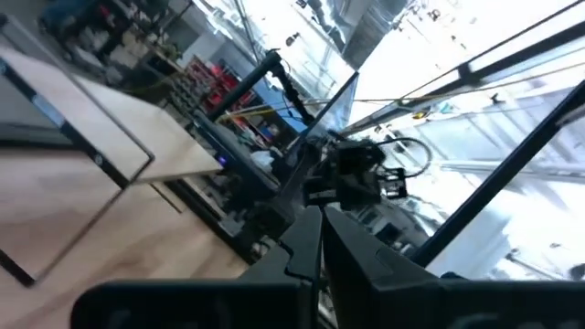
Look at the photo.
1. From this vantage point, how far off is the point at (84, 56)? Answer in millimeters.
Its depth is about 3084 millimeters.
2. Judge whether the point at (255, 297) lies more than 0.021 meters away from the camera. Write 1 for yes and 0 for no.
1
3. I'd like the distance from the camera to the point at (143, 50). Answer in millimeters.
Roughly 3220 millimeters.
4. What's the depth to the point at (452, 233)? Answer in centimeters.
Looks like 78.9 centimeters.
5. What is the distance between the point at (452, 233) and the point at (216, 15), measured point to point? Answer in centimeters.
Best guess: 356.4 centimeters.
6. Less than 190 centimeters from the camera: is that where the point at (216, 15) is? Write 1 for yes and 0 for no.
0
